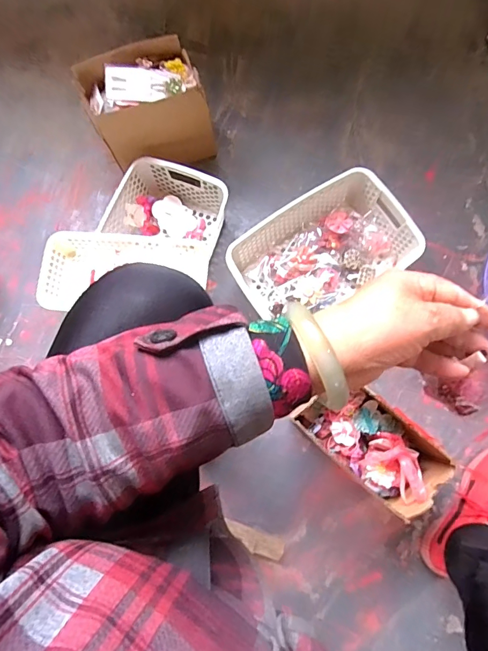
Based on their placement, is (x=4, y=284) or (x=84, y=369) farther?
(x=4, y=284)

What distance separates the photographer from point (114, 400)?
242 millimetres

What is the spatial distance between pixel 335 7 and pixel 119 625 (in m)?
1.103

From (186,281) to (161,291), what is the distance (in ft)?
0.116

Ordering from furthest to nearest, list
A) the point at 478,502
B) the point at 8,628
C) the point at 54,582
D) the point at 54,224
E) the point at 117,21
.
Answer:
the point at 117,21, the point at 54,224, the point at 478,502, the point at 54,582, the point at 8,628

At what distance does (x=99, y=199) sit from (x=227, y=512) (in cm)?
65.6

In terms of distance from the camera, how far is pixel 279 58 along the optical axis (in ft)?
2.864

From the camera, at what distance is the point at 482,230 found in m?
0.803

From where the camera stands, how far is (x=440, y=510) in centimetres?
70.2

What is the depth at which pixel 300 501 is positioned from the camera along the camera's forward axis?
71.6 cm

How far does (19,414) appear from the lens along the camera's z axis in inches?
9.21

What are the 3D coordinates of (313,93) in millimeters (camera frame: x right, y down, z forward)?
(144, -482, 862)

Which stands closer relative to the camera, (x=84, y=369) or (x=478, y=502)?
(x=84, y=369)

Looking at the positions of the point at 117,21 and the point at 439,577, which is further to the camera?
the point at 117,21

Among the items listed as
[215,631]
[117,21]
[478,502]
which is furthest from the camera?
[117,21]

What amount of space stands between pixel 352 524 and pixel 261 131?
0.761 metres

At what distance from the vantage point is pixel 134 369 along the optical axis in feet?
0.818

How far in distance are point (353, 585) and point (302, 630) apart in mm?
453

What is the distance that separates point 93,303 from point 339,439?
445 mm

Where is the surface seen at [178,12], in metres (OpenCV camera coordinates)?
(-0.145, -0.690, 0.915)

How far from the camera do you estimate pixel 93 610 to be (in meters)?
0.192

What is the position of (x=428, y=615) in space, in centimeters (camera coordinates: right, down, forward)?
(29.9, 47.1, 67.3)

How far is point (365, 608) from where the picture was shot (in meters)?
0.678
